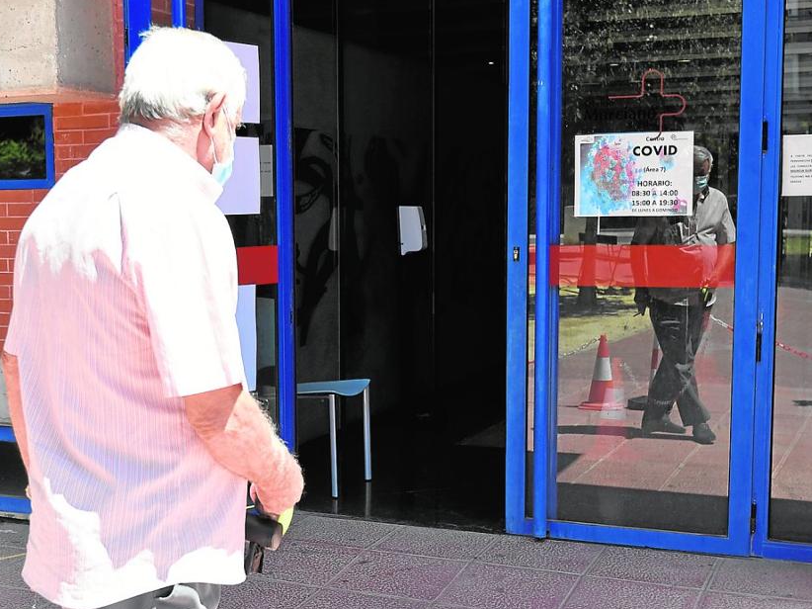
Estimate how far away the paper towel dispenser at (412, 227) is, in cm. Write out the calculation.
Edge pixels: (410, 205), (413, 253)
Actual size ≈ 38.0 cm
Size in the image = √((413 − 410)² + (253 − 205)²) = 48 px
Focal length ≈ 1150 px
Distance = focal length × actual size / size in the image = 1150 × 38.0 / 48 = 910.4 cm
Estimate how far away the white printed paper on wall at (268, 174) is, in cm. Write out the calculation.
Edge pixels: (266, 144), (268, 197)
Actual size ≈ 27.4 cm
Size in the image = √((268 − 266)² + (197 − 144)²) = 53 px
Distance = focal length × actual size / size in the image = 1150 × 27.4 / 53 = 594.5 cm
